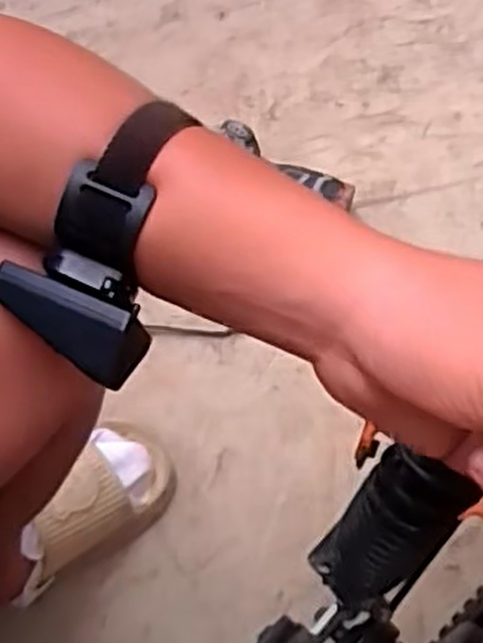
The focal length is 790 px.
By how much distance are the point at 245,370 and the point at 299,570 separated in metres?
0.220

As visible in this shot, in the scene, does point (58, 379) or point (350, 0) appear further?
point (350, 0)

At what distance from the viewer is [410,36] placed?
124.6 centimetres

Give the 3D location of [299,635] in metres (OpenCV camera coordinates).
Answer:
(0.034, 0.193, 0.556)

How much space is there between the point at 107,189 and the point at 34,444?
6.79 inches

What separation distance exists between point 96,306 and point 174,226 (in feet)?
0.159

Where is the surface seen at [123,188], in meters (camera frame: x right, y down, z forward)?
(-0.048, -0.055, 0.318)

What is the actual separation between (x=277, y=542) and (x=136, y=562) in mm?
140

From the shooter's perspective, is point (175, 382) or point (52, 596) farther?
point (175, 382)

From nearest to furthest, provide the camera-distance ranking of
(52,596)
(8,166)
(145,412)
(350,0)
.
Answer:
(8,166) → (52,596) → (145,412) → (350,0)

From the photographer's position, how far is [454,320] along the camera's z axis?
27.9 cm

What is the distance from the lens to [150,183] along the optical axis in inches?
12.62

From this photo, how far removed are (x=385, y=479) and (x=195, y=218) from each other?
22.4 cm

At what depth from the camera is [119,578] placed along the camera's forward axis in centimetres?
80.9

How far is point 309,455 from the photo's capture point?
0.905m

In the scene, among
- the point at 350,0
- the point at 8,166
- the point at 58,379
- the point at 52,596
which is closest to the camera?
the point at 8,166

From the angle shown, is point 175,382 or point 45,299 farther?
point 175,382

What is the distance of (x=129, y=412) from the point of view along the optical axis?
91.7cm

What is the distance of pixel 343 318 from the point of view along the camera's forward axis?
29.3 centimetres

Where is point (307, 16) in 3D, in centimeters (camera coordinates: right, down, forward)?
(11.0, -49.9, 124.5)

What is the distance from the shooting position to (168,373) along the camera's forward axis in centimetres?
93.8

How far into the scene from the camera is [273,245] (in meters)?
0.309

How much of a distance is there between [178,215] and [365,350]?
90 mm
